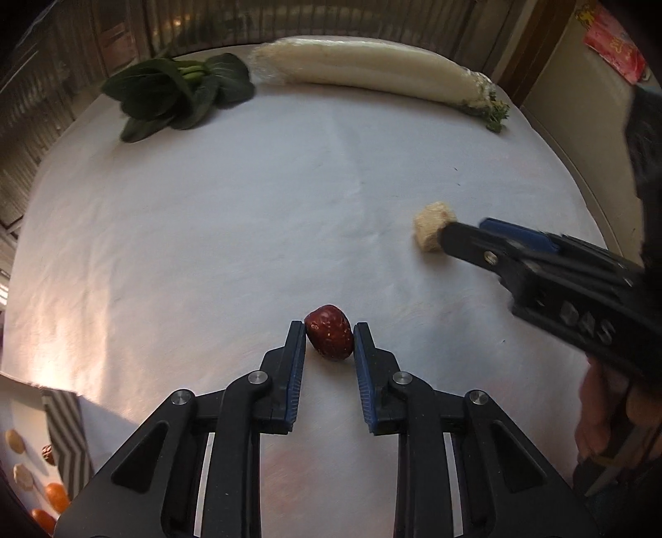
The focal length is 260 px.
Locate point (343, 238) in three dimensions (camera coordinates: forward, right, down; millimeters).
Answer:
(160, 10, -20)

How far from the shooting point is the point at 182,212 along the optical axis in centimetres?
15.5

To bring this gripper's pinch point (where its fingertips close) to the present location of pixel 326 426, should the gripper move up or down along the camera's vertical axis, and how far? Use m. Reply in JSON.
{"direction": "down", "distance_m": 0.047}

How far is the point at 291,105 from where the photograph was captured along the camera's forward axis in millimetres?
216

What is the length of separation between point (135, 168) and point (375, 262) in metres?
0.221

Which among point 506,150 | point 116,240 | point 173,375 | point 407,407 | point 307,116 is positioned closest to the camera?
point 407,407

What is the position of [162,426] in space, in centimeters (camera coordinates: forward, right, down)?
(5.3, -4.9, 4.6)

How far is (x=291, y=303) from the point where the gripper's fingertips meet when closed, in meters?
0.027

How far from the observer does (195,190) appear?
0.163 m

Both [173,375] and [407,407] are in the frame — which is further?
[173,375]

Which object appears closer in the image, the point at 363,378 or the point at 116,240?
the point at 363,378

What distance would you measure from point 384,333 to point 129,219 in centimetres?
19.9

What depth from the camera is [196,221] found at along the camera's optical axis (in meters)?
0.154

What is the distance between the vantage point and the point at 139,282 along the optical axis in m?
0.132

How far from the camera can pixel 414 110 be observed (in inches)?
9.40

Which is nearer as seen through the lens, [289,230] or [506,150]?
[289,230]

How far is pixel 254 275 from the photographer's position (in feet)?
0.473

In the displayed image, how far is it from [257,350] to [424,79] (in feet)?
1.052

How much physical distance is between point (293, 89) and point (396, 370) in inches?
11.22

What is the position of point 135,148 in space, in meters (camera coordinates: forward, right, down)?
(0.180, -0.193, -0.122)

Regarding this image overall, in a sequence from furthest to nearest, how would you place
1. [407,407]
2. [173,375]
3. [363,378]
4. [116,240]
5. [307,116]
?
1. [307,116]
2. [116,240]
3. [173,375]
4. [363,378]
5. [407,407]

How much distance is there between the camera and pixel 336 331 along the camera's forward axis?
0.116 metres

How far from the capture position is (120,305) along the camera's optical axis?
0.408 feet

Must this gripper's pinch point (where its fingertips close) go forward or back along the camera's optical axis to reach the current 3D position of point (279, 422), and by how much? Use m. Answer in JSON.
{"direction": "back", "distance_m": 0.064}

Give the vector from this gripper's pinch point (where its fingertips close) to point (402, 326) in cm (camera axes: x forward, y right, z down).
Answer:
(1.1, 4.4, -0.2)

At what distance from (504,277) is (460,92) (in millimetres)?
282

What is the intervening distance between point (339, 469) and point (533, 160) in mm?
419
